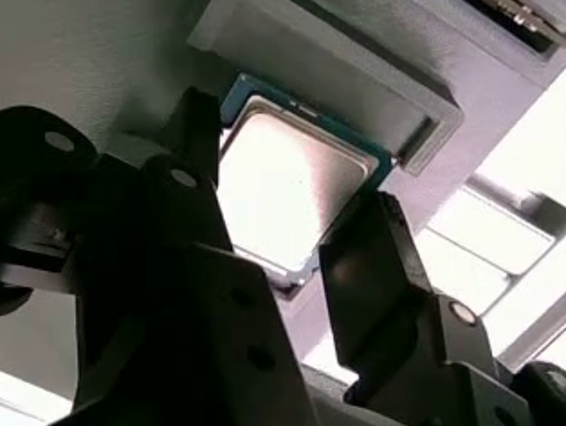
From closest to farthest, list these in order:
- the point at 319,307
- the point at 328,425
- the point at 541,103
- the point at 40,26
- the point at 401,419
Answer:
1. the point at 328,425
2. the point at 401,419
3. the point at 40,26
4. the point at 541,103
5. the point at 319,307

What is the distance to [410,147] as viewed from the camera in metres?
0.158

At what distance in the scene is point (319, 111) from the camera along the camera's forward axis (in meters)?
0.153

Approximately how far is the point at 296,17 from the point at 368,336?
6.3 centimetres

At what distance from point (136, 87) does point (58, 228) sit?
0.199 ft

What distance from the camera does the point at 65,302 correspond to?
0.189 metres

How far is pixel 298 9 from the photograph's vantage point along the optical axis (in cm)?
14.0

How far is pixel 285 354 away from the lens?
0.083 m

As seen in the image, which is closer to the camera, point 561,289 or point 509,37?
point 509,37

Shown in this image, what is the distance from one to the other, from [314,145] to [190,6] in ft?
0.130

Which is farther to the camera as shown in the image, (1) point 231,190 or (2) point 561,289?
(2) point 561,289

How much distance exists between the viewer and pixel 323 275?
157 mm

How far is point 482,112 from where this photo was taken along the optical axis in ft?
0.541

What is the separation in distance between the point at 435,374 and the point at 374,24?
79 millimetres

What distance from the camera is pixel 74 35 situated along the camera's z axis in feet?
0.495

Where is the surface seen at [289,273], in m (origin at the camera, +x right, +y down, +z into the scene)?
(0.001, 0.014, 0.160)

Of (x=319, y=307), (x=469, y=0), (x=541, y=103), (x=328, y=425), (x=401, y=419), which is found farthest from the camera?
(x=319, y=307)

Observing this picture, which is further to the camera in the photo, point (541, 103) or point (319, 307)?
point (319, 307)

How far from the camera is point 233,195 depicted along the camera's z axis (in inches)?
5.84

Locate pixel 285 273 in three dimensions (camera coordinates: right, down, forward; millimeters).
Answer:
(0, 14, 160)

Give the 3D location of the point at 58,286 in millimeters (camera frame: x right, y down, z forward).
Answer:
(-34, 11, 107)
